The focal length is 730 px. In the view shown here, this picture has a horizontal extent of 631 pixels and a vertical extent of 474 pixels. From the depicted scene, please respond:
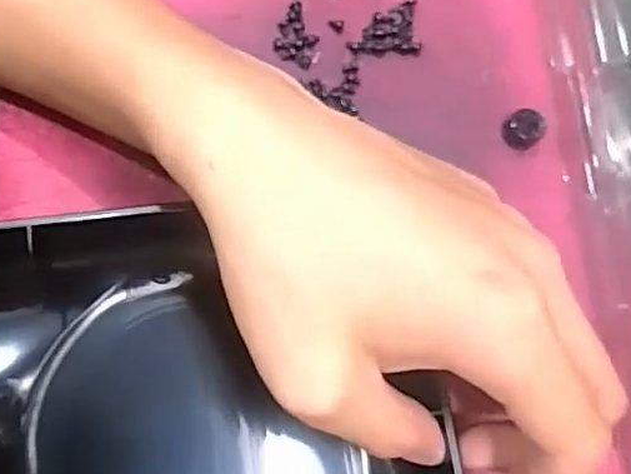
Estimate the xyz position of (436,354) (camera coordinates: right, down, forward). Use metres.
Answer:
(0.029, 0.028, 0.178)

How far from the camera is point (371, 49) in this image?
0.300m

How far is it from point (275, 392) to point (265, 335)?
15mm

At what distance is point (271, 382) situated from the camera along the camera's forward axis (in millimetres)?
189

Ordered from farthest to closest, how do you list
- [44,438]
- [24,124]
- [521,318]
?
[24,124] > [44,438] > [521,318]

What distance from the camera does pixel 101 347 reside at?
24.8 cm

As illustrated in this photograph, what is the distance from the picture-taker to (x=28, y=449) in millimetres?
233

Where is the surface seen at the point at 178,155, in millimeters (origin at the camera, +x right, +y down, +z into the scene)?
(-37, -21, 190)

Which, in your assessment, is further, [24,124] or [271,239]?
[24,124]

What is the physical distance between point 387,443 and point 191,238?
0.092 metres

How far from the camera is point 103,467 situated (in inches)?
9.47

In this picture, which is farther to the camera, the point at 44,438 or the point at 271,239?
the point at 44,438

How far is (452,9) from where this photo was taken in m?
0.308

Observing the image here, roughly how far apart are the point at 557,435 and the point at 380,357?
4.7 centimetres

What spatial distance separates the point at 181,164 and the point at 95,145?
0.307ft

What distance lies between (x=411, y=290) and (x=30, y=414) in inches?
5.51

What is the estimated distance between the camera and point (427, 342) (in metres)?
0.177

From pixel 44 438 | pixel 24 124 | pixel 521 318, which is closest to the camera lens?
pixel 521 318

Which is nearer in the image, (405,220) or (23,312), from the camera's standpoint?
(405,220)

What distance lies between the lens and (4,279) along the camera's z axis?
0.235 metres

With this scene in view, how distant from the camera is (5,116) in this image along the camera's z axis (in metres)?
0.270

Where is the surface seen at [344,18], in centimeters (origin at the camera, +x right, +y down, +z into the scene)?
(1.1, -9.1, 30.2)

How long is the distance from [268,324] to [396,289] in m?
0.035
